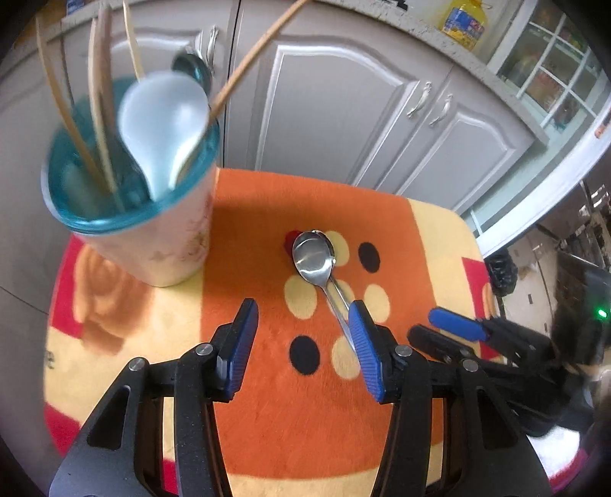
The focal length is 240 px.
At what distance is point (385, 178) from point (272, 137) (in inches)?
13.77

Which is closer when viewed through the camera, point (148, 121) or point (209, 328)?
point (148, 121)

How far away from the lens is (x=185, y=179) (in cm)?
10.5

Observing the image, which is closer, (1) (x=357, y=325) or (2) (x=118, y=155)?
(1) (x=357, y=325)

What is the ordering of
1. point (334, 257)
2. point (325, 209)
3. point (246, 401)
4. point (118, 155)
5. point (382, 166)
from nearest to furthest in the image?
point (118, 155), point (246, 401), point (334, 257), point (325, 209), point (382, 166)

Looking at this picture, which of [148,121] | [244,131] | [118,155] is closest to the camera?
[148,121]

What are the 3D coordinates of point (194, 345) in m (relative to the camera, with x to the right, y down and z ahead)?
(-0.089, 0.078, 0.170)

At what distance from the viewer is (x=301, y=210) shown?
26.2cm

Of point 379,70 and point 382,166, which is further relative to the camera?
point 382,166

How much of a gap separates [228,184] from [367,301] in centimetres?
19.9

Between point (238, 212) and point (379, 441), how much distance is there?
0.275 metres

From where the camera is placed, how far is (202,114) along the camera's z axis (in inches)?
4.39

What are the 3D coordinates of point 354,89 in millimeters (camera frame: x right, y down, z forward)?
(111, -338, 403)

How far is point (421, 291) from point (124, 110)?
1.046ft

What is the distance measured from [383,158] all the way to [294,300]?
1.720 feet

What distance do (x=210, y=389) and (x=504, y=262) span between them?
3.884ft

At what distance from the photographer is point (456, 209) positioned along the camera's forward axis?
30.62 inches

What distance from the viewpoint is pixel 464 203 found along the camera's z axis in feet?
2.424

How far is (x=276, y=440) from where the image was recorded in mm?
147

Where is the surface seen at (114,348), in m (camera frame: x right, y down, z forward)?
(-0.165, 0.086, 0.144)

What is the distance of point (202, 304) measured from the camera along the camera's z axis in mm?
188

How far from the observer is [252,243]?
22.8 centimetres

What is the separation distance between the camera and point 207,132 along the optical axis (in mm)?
121
